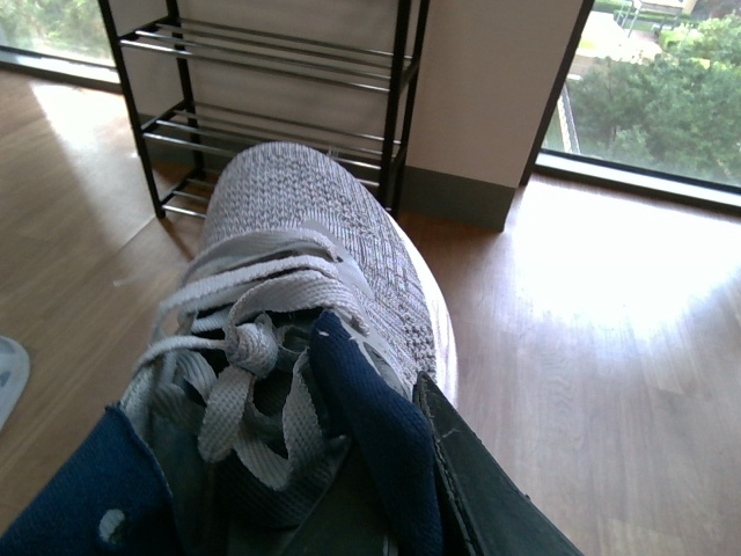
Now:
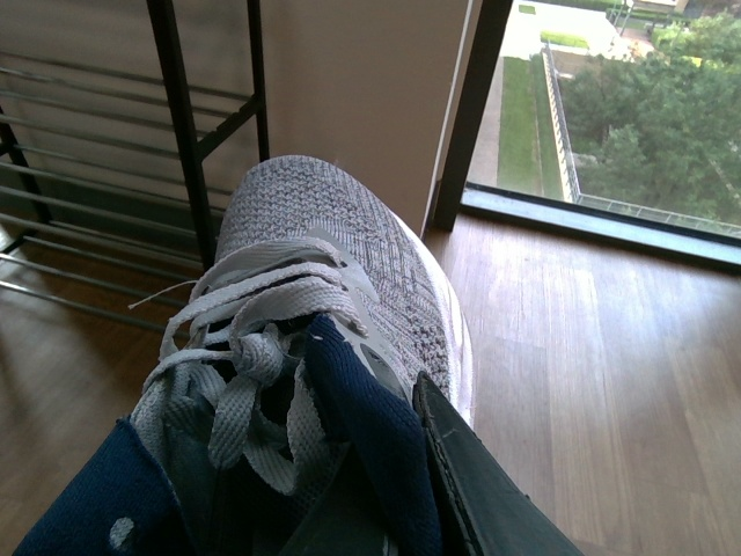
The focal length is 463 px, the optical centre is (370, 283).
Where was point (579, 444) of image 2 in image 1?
[586, 446]
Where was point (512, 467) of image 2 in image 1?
[518, 468]
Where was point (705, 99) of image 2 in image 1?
[714, 99]
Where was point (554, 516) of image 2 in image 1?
[560, 518]
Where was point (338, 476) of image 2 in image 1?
on the gripper
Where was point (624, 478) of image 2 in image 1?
[632, 481]
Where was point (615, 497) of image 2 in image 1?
[622, 500]
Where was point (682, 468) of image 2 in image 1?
[690, 471]
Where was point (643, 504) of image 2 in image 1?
[650, 507]
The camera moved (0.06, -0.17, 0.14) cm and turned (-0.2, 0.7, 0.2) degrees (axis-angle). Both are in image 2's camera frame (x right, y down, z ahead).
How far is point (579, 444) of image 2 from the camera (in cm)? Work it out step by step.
In image 1: (586, 446)
Lens distortion: small
Without the rotation = (586, 446) rotated by (0.2, -0.7, -0.2) degrees = (579, 443)
Disparity in y = 443 − 444 = -1 px, too small to triangulate
Estimated depth ≈ 70.7 cm
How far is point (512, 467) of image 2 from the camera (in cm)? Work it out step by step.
In image 1: (518, 468)
Lens distortion: small
Without the rotation = (518, 468) rotated by (0.2, -0.7, -0.2) degrees = (512, 465)
Disparity in y = 465 − 467 = -2 px, too small to triangulate
Estimated depth ≈ 66.8 cm
